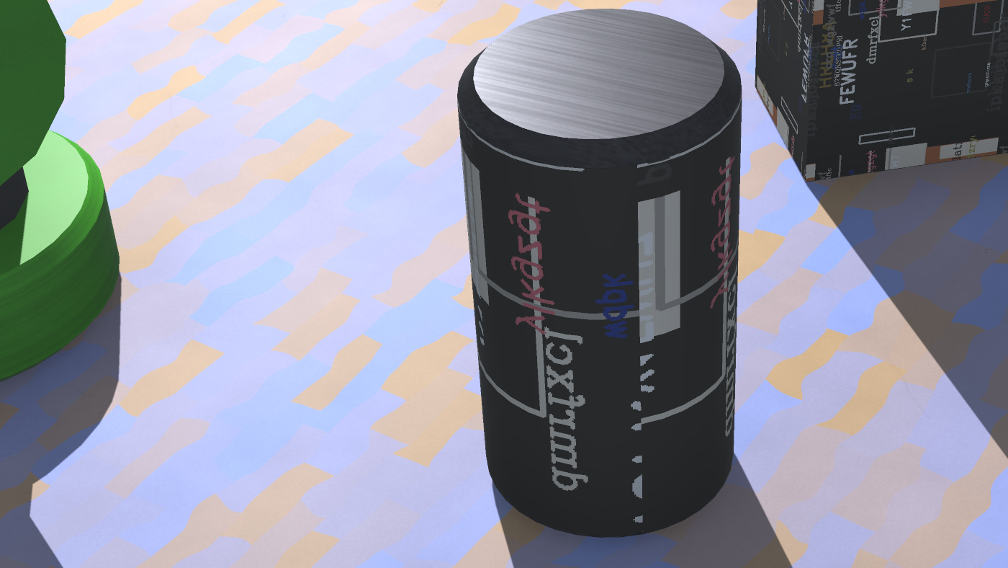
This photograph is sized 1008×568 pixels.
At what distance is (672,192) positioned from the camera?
432mm

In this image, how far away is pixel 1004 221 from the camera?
0.597 metres

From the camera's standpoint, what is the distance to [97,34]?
722 millimetres

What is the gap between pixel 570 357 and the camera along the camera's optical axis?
0.457 metres

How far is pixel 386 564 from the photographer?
1.622ft

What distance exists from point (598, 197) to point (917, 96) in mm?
212

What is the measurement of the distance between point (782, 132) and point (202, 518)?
0.241m

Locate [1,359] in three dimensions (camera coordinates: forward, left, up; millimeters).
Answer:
(553, 144, -22)

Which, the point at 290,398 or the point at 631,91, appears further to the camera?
the point at 290,398

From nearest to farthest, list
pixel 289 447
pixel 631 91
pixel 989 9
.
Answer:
pixel 631 91
pixel 289 447
pixel 989 9

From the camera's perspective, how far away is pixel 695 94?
0.436 meters

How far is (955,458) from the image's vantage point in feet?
1.686

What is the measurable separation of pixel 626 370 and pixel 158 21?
33.4 centimetres

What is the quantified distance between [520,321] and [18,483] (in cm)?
15.9

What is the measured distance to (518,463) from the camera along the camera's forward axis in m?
0.490

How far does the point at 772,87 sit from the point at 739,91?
203 mm

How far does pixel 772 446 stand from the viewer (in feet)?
1.711

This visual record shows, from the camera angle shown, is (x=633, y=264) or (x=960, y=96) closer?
(x=633, y=264)

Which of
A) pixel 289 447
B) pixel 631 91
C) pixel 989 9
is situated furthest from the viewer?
pixel 989 9

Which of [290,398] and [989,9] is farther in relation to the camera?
[989,9]

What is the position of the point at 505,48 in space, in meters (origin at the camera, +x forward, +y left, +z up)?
(0.457, 0.000, 0.056)

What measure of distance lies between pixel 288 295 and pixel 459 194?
0.072 metres

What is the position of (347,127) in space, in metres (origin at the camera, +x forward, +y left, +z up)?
(0.661, 0.054, 0.053)
